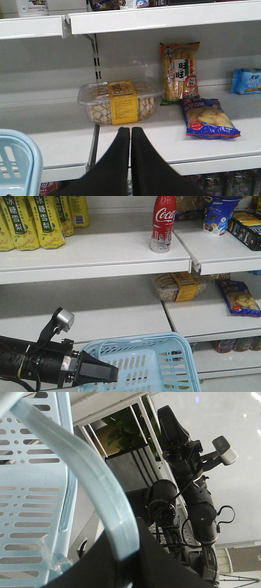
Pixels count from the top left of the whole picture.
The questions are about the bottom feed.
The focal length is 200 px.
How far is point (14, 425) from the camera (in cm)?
28.4
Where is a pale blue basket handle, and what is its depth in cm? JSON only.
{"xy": [97, 486], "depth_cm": 7.7}
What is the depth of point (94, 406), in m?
1.295
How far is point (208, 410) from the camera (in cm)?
90.8
